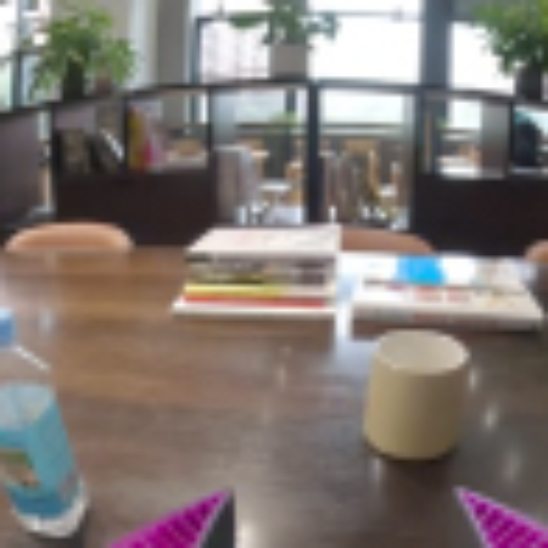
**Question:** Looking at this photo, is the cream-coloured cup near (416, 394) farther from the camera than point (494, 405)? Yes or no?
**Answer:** No

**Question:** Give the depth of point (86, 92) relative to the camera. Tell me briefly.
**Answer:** Its depth is about 195.5 cm.

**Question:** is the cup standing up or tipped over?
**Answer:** standing upright

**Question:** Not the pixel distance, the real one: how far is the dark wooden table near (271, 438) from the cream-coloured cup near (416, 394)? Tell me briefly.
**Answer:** About 14.4 cm apart.

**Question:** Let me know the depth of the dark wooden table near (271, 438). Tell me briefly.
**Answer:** Approximately 43.1 cm.

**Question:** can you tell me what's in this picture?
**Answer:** a dark wooden table with a bottle, a cream cup and some stacked books on it, with chairs, dark shelving, plants and bright windows behind.

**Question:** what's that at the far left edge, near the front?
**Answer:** it's a clear plastic bottle with a blue label and a blue cap.

